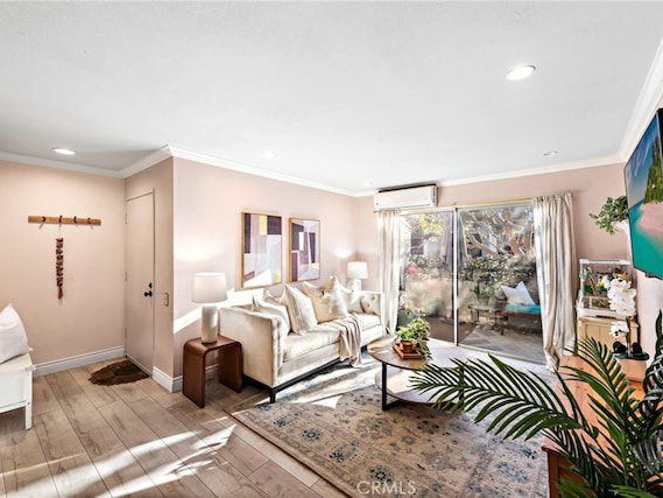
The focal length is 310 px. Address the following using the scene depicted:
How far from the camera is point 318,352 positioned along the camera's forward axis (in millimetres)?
3375

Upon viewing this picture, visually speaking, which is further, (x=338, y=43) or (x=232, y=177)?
(x=232, y=177)

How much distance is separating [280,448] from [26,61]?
2.78 metres

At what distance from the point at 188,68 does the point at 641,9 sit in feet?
6.94

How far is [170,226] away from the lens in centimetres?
312

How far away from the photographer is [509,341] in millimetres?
4213

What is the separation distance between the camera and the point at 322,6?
4.20 ft

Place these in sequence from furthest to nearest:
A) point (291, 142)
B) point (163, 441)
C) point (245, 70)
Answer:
1. point (291, 142)
2. point (163, 441)
3. point (245, 70)

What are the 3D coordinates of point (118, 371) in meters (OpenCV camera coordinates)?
(-2.43, 1.39, 3.53)

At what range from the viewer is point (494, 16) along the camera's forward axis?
1350mm

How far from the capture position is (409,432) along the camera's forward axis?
8.05 ft

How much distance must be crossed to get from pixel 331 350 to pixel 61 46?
3.23m

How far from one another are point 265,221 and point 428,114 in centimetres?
233

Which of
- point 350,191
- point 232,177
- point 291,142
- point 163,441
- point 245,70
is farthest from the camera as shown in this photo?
point 350,191

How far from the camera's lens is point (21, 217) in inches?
129

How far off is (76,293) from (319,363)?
2.96 m

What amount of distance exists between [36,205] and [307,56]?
3571 millimetres

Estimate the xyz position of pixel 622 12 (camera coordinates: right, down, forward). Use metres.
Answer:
(1.23, -1.00, 1.34)

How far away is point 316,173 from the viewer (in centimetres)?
413

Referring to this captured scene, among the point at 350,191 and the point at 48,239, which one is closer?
the point at 48,239

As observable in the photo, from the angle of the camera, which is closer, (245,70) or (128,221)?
(245,70)

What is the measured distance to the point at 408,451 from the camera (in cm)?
222

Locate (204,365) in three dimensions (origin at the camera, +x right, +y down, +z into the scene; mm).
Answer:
(-1148, 1050, 2810)
